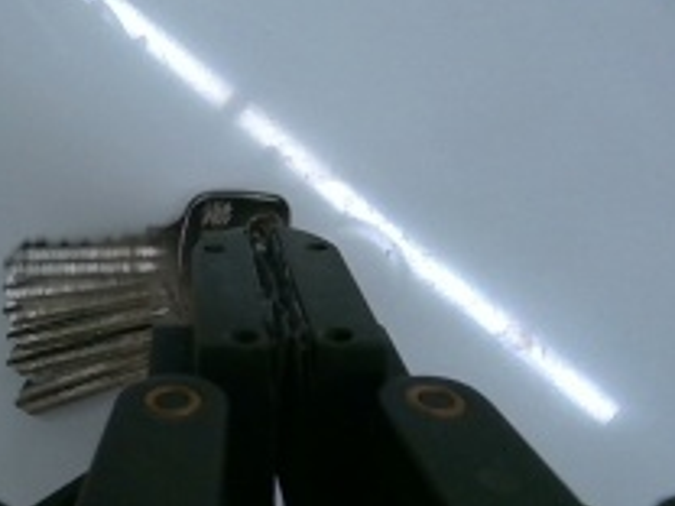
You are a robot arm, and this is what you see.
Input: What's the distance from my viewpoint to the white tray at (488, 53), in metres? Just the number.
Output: 0.140
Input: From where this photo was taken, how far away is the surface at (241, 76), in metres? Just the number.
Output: 0.132
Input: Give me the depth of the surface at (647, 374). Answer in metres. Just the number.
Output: 0.147
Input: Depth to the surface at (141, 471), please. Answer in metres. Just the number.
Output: 0.059
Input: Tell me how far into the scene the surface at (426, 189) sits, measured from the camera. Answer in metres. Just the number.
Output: 0.139
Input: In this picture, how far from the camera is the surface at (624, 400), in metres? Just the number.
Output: 0.146
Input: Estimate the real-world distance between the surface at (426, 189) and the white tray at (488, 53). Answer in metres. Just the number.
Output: 0.028
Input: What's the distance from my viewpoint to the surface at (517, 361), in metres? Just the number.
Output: 0.142
